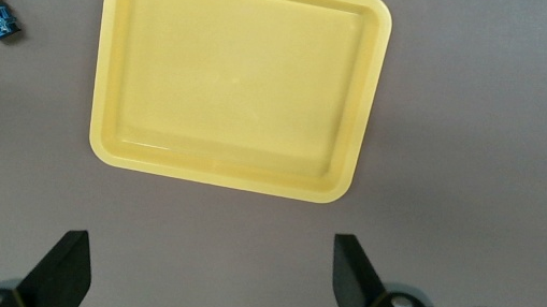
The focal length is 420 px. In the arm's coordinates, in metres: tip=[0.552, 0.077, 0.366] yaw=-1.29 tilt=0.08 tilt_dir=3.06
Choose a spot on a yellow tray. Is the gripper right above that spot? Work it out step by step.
Yellow tray: pixel (236, 75)
Spot straight below the gripper: (240, 84)
Offset right in the picture ≈ -0.004 m
Offset up in the picture ≈ 0.012 m
Picture right, in the arm's axes = (cos(yaw), sin(yaw)) = (cos(-1.29), sin(-1.29)) = (0.277, -0.961)
Picture up, in the arm's axes = (-sin(yaw), cos(yaw)) = (0.961, 0.277)
Move = offset right · picture right + offset up · picture up = -0.004 · (0.277, -0.961) + 0.012 · (0.961, 0.277) = (0.010, 0.007) m
New position = tip + move = (0.552, 0.077) + (0.010, 0.007) = (0.562, 0.084) m
Distance to move = √(0.010² + 0.007²) = 0.012 m
Lined up (within 0.02 m)? 0.012 < 0.02, so yes
